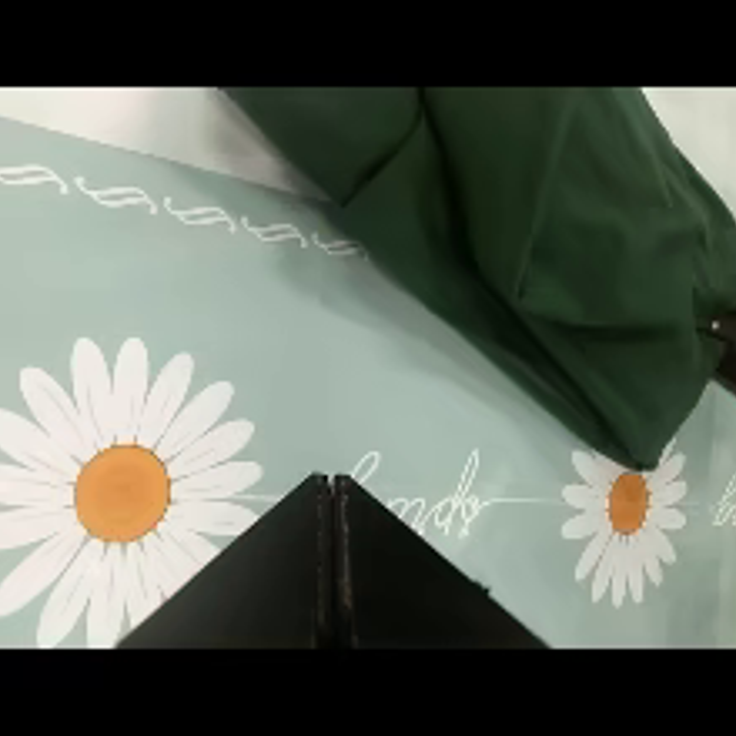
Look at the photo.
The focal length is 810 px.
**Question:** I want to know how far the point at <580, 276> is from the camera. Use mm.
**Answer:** 409 millimeters.

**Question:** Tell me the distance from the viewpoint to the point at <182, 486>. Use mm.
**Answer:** 322 millimeters.

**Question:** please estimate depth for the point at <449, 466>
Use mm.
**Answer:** 408 millimeters.

